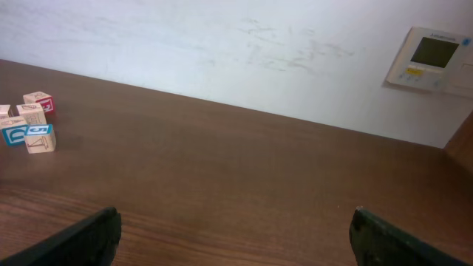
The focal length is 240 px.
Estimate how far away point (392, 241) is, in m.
0.070
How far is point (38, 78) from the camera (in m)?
0.563
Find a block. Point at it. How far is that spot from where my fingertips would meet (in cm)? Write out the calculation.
Where the fingertips would meet: pixel (233, 220), depth ≈ 9.5 cm
Block: pixel (40, 137), depth ≈ 33.9 cm
Ahead = object depth - fingertip depth = 33.9 - 9.5 = 24.4 cm
Right of the fingertips ≈ -27.7 cm
Down from the fingertips ≈ -2.7 cm
Straight-line distance = √(ahead² + right² + down²) = √(24.4² + (-27.7)² + (-2.7)²) = 37.0 cm
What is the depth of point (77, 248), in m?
0.069
